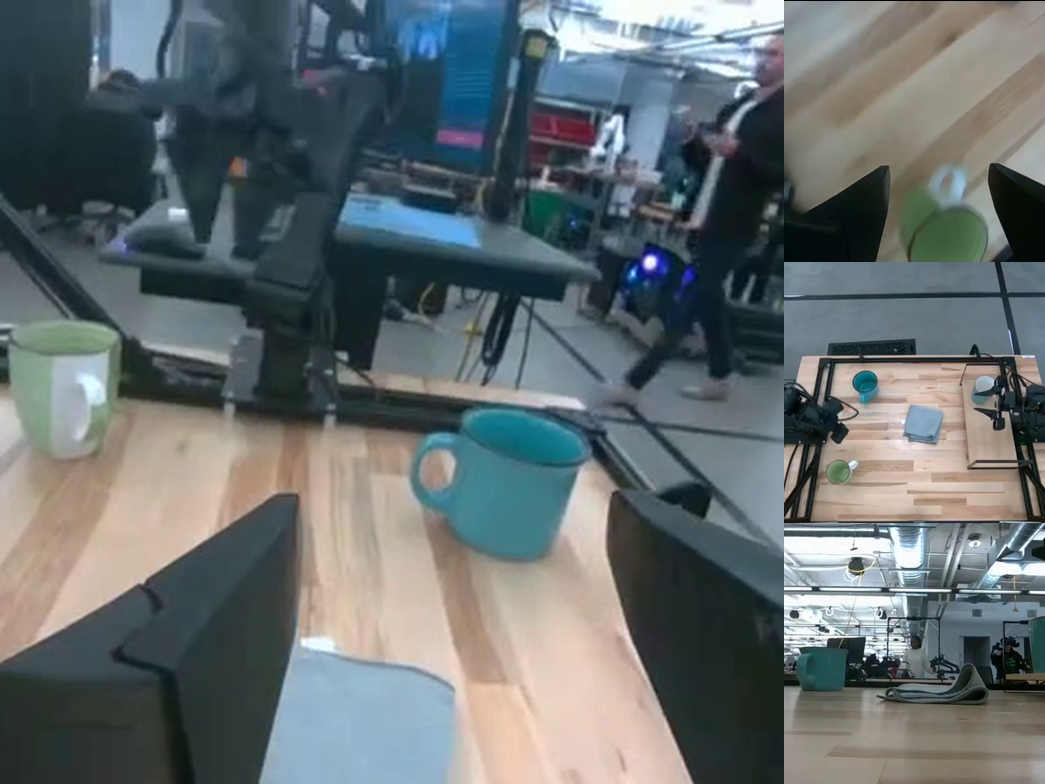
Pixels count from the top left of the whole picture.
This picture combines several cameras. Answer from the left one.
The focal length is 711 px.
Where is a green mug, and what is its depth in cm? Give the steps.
Pixel: (63, 391)
Opposite edges: (63, 319), (63, 458)
Size in the image = 458 - 319 = 139 px
True size ~ 12.1 cm
Distance = focal length * true size / size in the image = 711 * 12.1 / 139 = 61.9 cm
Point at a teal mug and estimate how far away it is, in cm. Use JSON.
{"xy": [501, 479], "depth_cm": 56.3}
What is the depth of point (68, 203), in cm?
448.5
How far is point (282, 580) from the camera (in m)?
0.09
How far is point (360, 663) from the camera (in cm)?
43.2
